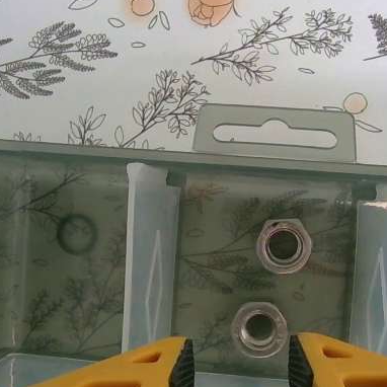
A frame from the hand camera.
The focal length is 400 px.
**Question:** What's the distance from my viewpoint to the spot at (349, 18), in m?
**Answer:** 0.143

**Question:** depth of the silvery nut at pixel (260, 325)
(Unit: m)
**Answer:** 0.146

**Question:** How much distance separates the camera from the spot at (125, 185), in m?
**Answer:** 0.154

